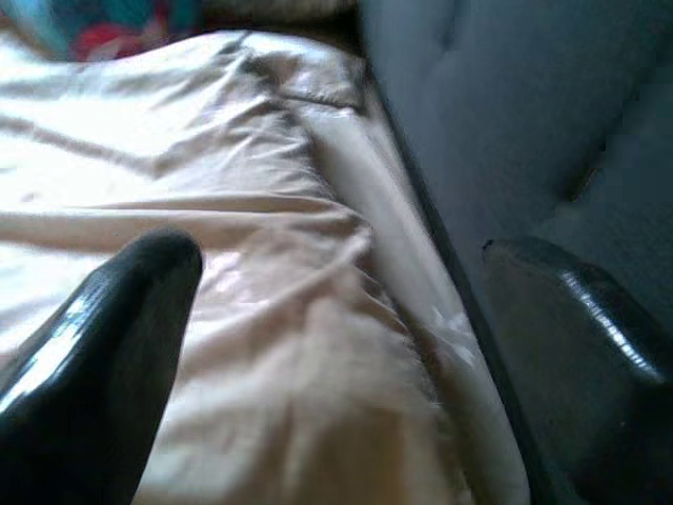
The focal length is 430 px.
If I'm looking through this camera, how far away is pixel [577, 36]? (Unit: cm) Format: JSON
Answer:
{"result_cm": 27.1}
Give the depth of pixel [87, 88] relative to the camera. (Unit: cm) Format: JSON
Answer:
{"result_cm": 49.7}
Which of these is closer to the viewer: pixel [11, 157] or pixel [144, 456]? Format: JSON
Answer:
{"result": "pixel [144, 456]"}
Under 20 centimeters from the camera, pixel [401, 250]? Format: JSON
Answer:
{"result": false}
what is distance between pixel [144, 456] and pixel [577, 36]
(Unit: cm) Format: JSON
Answer:
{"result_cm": 31.8}
is the camera less than 50 centimeters away from pixel [294, 210]
Format: JSON
Answer:
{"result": true}
How far is it from pixel [453, 242] over to pixel [11, 157]? (Unit: cm) Format: JSON
Answer:
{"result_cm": 45.9}
